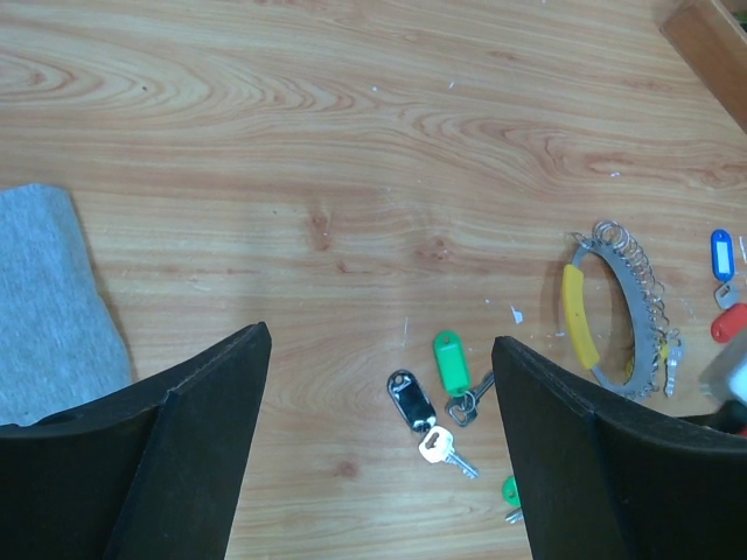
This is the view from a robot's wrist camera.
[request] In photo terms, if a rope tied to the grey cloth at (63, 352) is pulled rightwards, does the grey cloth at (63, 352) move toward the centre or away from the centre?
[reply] toward the centre
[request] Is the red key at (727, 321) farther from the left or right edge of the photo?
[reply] left
